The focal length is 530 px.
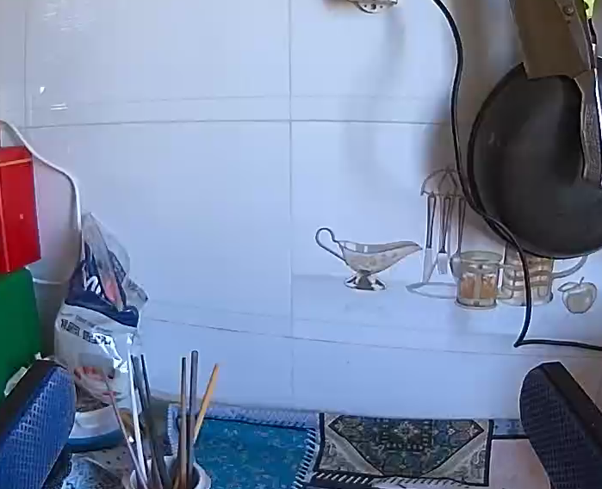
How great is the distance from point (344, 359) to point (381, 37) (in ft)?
1.41

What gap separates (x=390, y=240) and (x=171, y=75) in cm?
36.7

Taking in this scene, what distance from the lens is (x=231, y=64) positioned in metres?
0.66

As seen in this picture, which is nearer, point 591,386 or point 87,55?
point 591,386

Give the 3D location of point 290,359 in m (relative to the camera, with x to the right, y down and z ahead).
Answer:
(-0.015, 0.165, 0.749)

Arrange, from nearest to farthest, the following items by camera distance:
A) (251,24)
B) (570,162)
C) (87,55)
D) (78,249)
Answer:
(570,162) → (251,24) → (87,55) → (78,249)

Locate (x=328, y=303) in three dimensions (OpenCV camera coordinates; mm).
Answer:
(37, 79, 712)

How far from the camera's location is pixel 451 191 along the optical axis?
2.081 feet

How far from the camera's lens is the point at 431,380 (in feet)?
2.31

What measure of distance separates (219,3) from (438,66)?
11.63 inches

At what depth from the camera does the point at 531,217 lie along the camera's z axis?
0.55m

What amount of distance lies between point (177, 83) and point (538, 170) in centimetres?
47.2

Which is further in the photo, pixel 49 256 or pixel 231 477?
pixel 49 256

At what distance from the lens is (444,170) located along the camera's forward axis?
2.065 ft

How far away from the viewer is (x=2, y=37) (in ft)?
2.41

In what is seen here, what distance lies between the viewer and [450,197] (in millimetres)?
636

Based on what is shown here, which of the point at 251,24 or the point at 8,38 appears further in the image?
the point at 8,38

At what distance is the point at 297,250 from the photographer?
704 mm

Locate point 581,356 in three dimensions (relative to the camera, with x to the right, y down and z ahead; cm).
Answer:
(38.2, 15.7, 64.2)

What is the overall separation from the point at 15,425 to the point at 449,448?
0.72 m

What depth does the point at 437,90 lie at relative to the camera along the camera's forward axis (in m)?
0.61

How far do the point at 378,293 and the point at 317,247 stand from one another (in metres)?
0.10

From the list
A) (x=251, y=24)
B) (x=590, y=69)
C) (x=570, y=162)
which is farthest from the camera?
(x=251, y=24)
